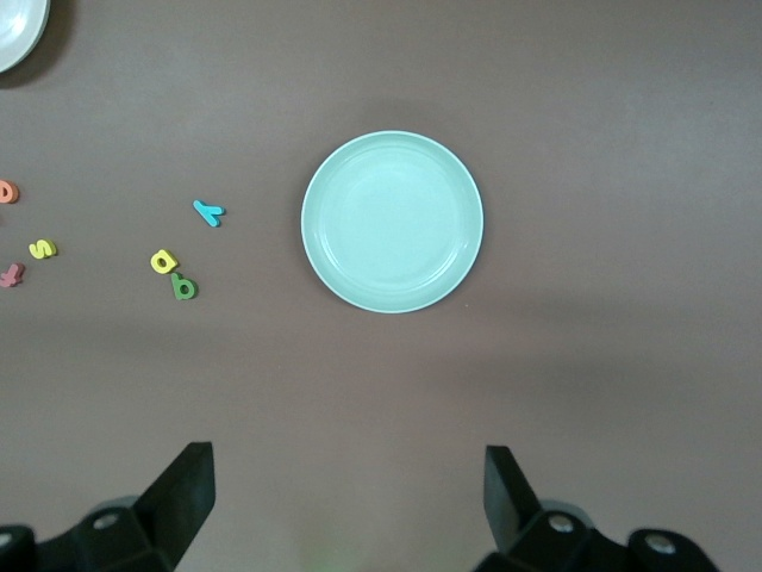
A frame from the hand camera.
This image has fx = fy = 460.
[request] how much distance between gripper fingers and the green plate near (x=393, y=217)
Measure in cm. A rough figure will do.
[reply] 38
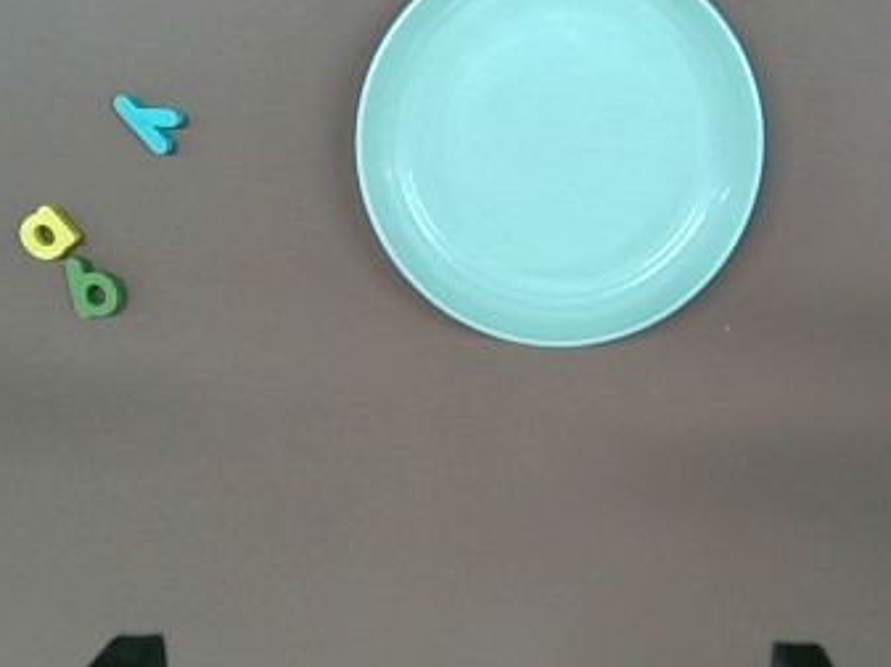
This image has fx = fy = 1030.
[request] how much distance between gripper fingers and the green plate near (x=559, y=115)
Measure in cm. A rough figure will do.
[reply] 38
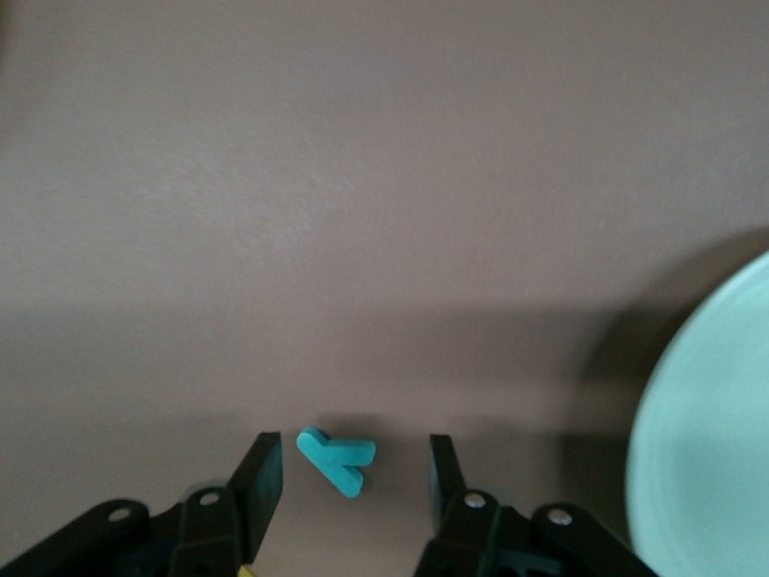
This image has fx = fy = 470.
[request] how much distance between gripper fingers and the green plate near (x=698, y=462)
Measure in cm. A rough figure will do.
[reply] 13
